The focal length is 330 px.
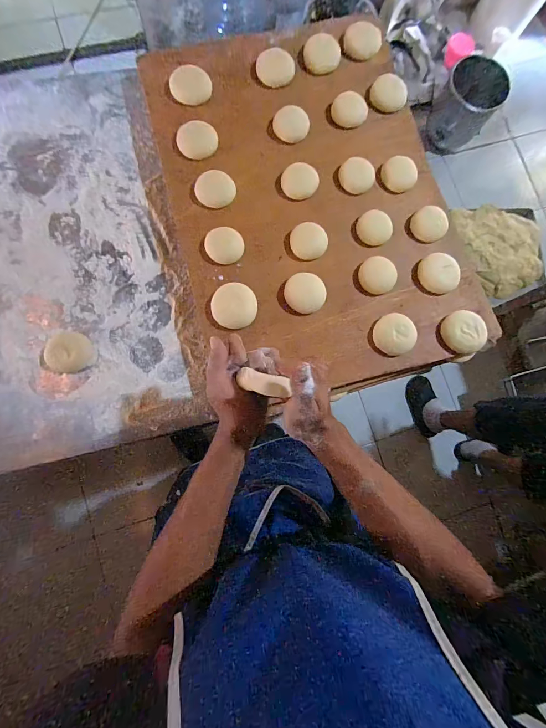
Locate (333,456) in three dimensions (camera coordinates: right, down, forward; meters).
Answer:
(0.065, 0.098, 0.354)

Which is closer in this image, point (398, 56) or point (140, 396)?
point (140, 396)

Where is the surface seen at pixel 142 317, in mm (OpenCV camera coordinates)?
(-208, -73, 528)

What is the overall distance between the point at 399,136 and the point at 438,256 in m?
0.222

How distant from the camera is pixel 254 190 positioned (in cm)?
51.6

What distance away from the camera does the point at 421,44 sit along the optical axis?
1.610m

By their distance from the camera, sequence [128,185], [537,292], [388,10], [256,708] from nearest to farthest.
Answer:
[256,708], [128,185], [537,292], [388,10]

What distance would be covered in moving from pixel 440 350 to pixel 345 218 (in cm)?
25.0

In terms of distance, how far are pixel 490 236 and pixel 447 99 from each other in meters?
0.682

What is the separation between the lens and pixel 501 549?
1.291 metres

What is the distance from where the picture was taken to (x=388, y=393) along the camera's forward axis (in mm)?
1389

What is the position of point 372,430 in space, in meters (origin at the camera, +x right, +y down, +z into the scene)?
(0.414, 0.278, 1.386)

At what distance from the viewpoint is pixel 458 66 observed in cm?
146.0

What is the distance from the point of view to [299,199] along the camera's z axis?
1.705 feet

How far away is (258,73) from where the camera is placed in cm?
54.7

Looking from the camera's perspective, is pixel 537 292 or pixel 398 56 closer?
pixel 537 292

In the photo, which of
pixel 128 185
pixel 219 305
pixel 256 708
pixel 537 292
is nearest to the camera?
pixel 256 708

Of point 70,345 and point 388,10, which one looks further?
point 388,10

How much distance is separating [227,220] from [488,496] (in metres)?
1.420

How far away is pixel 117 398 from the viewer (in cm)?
50.1

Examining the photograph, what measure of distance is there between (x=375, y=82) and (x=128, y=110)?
0.421m

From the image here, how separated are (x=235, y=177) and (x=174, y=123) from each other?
0.140 metres

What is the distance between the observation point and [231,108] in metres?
0.542
